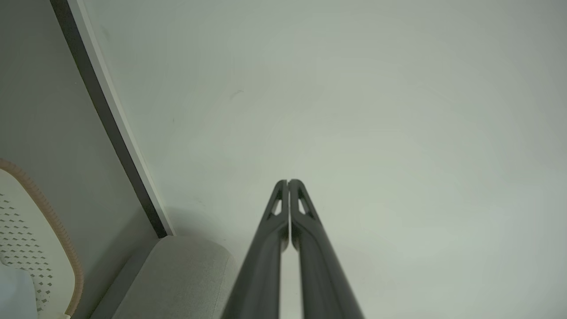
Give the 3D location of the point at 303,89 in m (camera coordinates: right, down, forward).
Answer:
(0.038, -0.154, 0.420)

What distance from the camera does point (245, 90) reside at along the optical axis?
42.3 cm

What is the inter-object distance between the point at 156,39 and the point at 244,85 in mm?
172

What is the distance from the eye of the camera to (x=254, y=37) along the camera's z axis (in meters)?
0.375

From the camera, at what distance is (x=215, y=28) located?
1.207 feet

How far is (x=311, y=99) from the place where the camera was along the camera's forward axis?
1.409 feet

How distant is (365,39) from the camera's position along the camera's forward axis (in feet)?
1.215

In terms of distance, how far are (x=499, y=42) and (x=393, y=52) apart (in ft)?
0.614

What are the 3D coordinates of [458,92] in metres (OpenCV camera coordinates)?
(0.339, -0.148, 0.407)

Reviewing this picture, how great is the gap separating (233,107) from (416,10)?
1.183 feet

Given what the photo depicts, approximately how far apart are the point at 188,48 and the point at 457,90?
1.678 ft

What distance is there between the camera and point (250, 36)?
14.74 inches

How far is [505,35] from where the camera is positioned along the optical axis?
13.77 inches

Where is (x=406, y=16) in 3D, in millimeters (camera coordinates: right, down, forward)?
(204, -253, 347)

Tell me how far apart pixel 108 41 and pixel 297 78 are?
354mm

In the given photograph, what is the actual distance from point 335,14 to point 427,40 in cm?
16.6

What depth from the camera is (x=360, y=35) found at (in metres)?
0.367

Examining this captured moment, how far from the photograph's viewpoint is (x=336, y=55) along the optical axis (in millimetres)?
386
